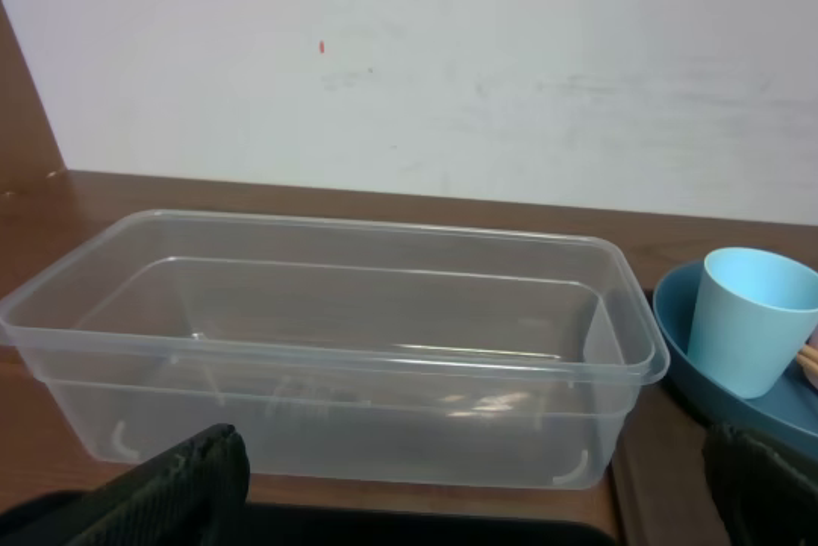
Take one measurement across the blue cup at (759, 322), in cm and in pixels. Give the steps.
Actual span ≈ 6.8 cm
Edge pixels: (700, 283), (797, 348)
Span in pixels = √((797 - 700)² + (348 - 283)²) = 117 px
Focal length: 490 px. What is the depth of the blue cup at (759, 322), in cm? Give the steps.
Distance from the camera = focal length · actual span / span in pixels = 490 · 6.8 / 117 = 28.5 cm
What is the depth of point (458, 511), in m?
0.258
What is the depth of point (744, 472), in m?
0.080
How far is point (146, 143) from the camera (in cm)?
60.9
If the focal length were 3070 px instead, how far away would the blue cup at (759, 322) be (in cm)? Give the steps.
Distance from the camera = focal length · actual span / span in pixels = 3070 · 6.8 / 117 = 178.4 cm
